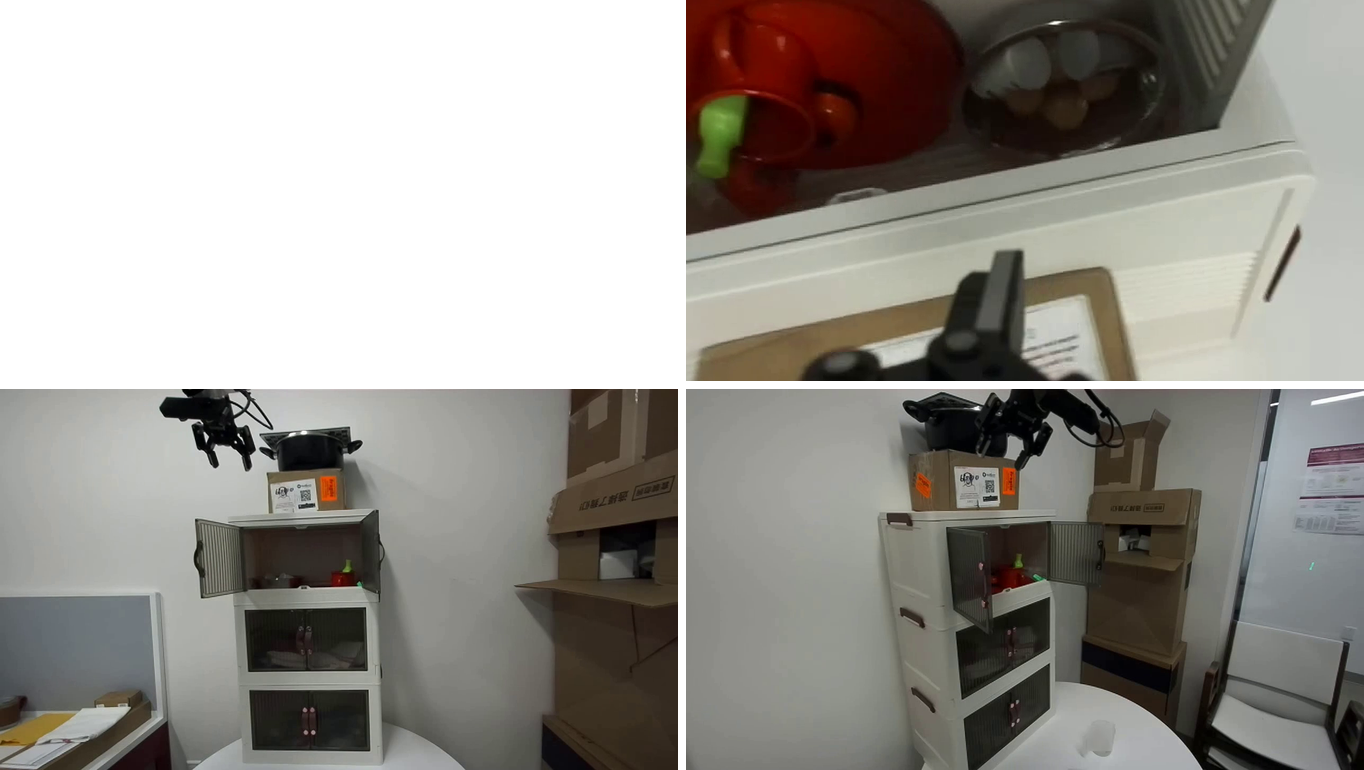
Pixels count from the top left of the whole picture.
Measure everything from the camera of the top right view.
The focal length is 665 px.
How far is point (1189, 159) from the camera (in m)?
0.336
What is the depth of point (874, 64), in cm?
56.9
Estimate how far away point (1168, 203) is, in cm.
32.9
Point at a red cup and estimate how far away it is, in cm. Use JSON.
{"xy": [773, 68], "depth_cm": 50.9}
